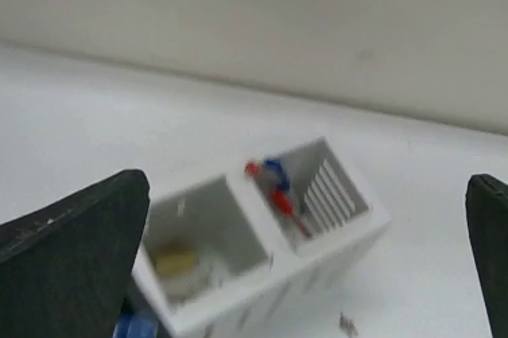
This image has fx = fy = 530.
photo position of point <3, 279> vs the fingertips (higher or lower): lower
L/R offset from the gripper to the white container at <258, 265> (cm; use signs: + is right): -4.4
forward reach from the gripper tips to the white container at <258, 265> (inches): 3.3
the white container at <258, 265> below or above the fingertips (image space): below
